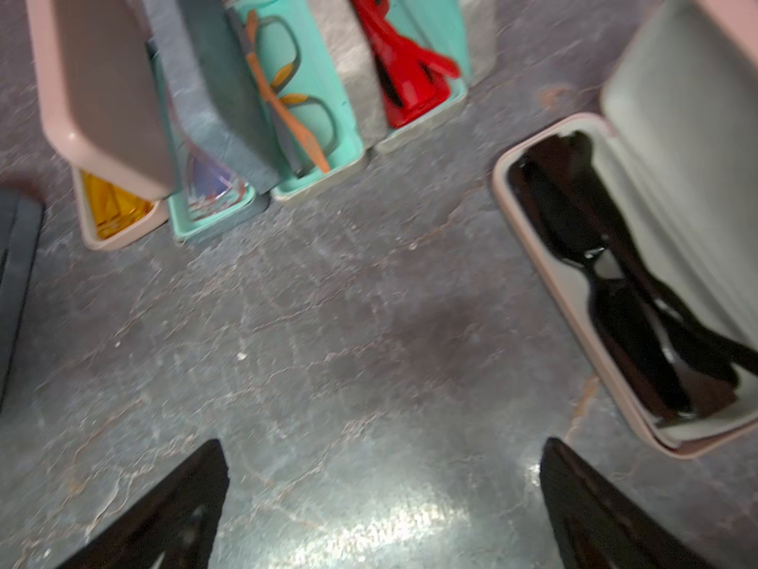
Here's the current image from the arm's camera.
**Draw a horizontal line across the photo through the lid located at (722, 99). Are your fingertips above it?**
No.

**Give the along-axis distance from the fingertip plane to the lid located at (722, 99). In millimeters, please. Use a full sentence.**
The along-axis distance from the fingertips to the lid located at (722, 99) works out to 84 mm.

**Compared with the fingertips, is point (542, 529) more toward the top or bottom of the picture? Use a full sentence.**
Point (542, 529) is nearer the bottom of the picture than the fingertips.

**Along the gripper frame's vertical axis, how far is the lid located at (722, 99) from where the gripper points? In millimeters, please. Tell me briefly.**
Move 91 mm up.

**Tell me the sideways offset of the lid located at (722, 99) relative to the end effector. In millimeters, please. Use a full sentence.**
The lateral shift required before the jaws line up with the lid located at (722, 99) is 138 mm to the right.

